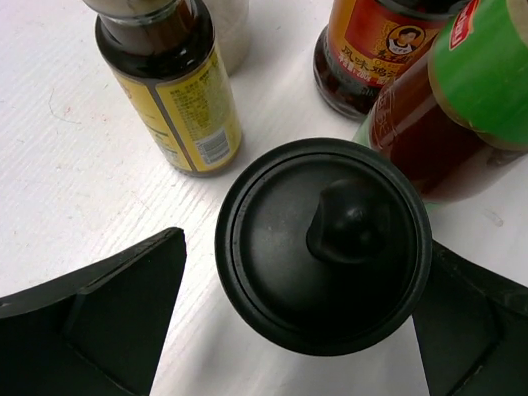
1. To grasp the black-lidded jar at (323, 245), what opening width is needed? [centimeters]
about 5.8 cm
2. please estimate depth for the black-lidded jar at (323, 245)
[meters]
about 0.089 m
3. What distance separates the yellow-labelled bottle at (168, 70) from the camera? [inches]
about 4.8 in
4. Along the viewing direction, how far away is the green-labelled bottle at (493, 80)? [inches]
about 3.4 in
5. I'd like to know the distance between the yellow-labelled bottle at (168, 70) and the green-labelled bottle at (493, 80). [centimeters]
about 9.2 cm
